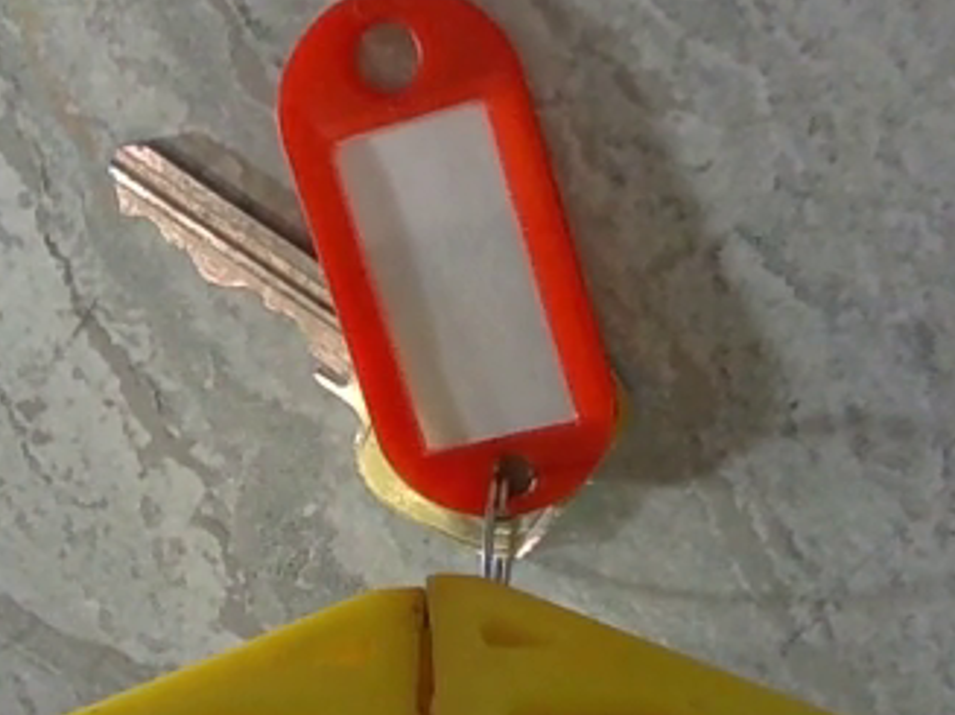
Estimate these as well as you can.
If this image had been mistakenly mirrored left-to-right, on which side of the red tag at pixel [416, 159] would the key at pixel [246, 249] appear, right or left?
Right
Counting pixel columns from the left edge, does the key at pixel [246, 249] come before the middle column?
Yes
